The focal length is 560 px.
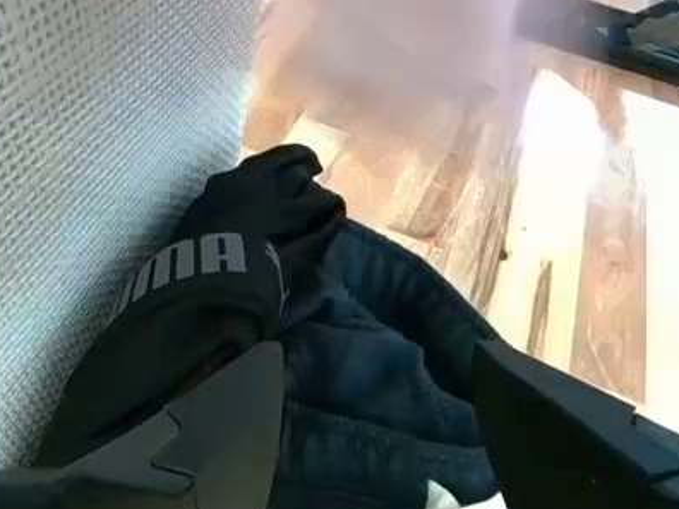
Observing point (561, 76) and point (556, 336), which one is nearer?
point (556, 336)

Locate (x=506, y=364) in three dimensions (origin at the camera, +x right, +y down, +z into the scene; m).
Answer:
(0.027, 0.018, 0.090)

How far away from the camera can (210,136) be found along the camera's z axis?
10.51 inches

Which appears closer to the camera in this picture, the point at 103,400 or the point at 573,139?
the point at 103,400

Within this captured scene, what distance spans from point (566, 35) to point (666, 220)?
262 millimetres

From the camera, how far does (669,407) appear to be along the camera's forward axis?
314 millimetres

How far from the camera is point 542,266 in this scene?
371mm

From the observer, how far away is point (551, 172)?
17.25 inches

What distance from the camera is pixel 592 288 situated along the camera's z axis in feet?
1.20

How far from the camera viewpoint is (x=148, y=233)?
235 millimetres

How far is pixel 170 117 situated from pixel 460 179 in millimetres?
251

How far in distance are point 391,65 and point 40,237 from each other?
400 mm

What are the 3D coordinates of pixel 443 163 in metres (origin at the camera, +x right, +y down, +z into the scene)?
(0.077, -0.068, 0.423)

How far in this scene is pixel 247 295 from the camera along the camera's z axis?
7.75 inches

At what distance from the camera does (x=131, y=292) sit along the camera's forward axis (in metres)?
0.21

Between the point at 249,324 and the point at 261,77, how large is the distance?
12.32 inches

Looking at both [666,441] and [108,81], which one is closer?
[666,441]

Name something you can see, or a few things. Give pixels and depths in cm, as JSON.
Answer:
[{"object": "white logo", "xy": [189, 271], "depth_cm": 20.3}]
